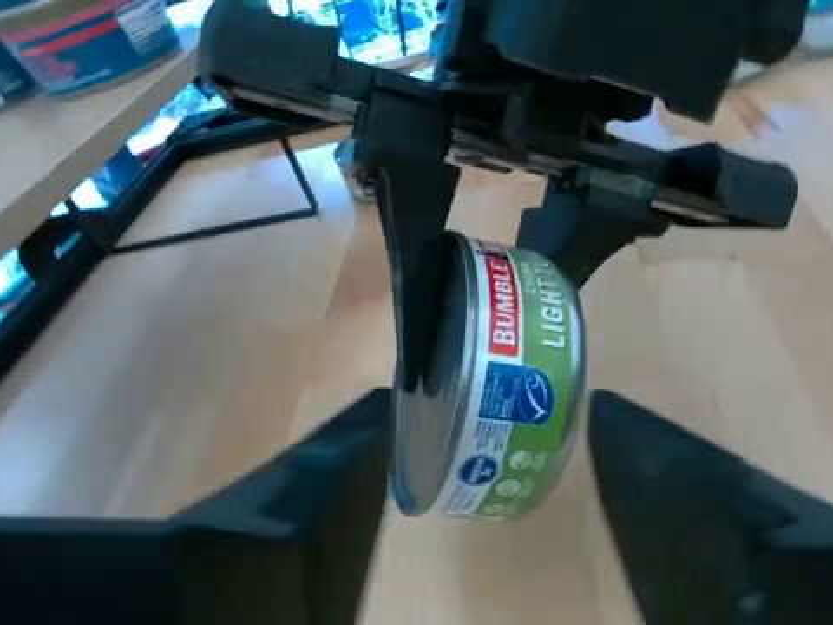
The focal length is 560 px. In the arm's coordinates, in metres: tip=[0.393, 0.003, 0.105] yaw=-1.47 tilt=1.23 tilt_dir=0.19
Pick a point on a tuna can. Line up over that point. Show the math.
Tuna can: at (493, 391)
Going straight down, the gripper lands: below the image
Gap right in the image ≈ -0.002 m
Gap up in the image ≈ 0.021 m
Image right, in the arm's axes = (cos(yaw), sin(yaw)) = (cos(-1.47), sin(-1.47)) = (0.101, -0.995)
Image up, in the arm's axes = (-sin(yaw), cos(yaw)) = (0.995, 0.101)
Move = gap right × image right + gap up × image up = -0.002 × (0.101, -0.995) + 0.021 × (0.995, 0.101) = (0.021, 0.004) m
New position = tip + move = (0.393, 0.003) + (0.021, 0.004) = (0.414, 0.007) m
Distance to move = √(0.021² + 0.004²) = 0.021 m
Lined up already (within 0.02 m)? 0.021 ≥ 0.02, so no
